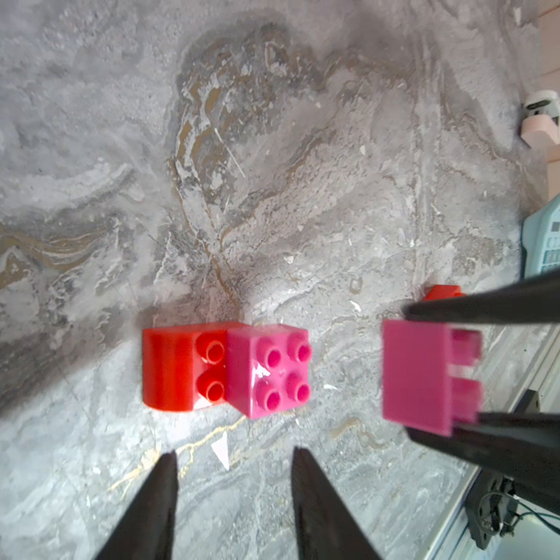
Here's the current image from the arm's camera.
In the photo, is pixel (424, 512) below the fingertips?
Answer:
yes
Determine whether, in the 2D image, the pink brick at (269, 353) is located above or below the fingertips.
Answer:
above
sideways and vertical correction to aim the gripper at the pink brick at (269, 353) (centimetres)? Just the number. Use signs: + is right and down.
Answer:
(1.3, -1.1)
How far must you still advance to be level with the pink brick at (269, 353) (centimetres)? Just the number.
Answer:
3.6
